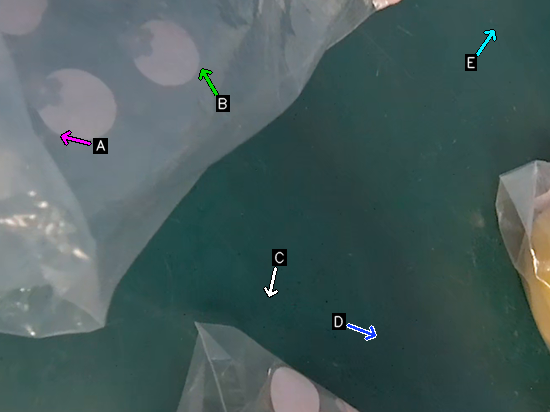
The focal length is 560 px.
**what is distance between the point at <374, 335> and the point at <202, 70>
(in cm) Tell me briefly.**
approx 13.9 cm

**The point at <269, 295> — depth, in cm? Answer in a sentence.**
It's roughly 24.3 cm from the lens.

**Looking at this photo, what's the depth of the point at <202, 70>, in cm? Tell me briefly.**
Close to 22.1 cm.

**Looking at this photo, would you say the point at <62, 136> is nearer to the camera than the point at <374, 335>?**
yes

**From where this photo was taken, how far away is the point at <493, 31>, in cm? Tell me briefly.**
Roughly 28.2 cm.

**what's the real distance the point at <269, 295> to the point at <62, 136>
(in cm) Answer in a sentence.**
I'd say 9.9 cm.

